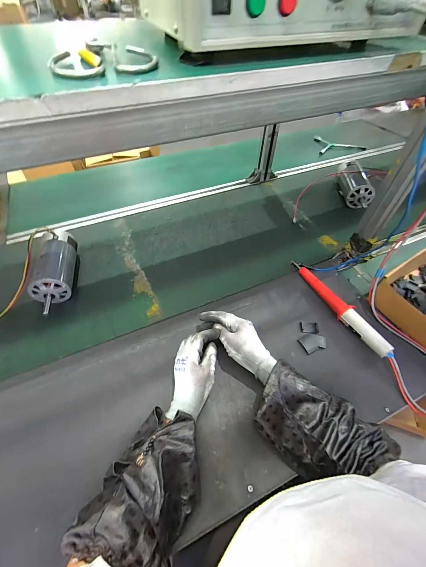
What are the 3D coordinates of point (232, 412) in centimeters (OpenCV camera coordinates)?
(3.4, 22.5, 44.3)

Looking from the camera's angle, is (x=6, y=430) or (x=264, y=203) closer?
(x=6, y=430)

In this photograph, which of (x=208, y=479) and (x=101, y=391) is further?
(x=101, y=391)

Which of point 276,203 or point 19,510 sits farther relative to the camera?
point 276,203

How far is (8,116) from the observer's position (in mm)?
217

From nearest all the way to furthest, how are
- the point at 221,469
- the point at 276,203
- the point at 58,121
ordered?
1. the point at 58,121
2. the point at 221,469
3. the point at 276,203

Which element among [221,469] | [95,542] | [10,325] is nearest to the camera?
[95,542]

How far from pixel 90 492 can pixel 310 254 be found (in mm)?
654

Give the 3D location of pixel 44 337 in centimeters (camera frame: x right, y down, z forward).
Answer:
(-34.9, 11.2, 52.6)

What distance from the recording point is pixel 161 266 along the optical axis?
0.67 m

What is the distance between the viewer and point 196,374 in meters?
0.41

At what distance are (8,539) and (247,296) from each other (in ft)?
1.78

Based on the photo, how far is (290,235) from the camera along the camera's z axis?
718mm

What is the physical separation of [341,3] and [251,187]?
615mm

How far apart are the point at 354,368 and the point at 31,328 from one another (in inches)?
26.42

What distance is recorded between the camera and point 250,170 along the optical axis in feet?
3.08

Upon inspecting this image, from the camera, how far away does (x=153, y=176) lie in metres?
0.97

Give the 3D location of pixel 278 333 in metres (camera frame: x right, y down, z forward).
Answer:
(0.139, 0.105, 0.536)

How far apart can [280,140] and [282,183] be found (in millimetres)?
455

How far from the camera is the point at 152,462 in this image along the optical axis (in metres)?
0.34

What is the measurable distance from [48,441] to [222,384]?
29.8 cm

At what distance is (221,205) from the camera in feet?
2.75

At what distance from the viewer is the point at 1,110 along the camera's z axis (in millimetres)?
213
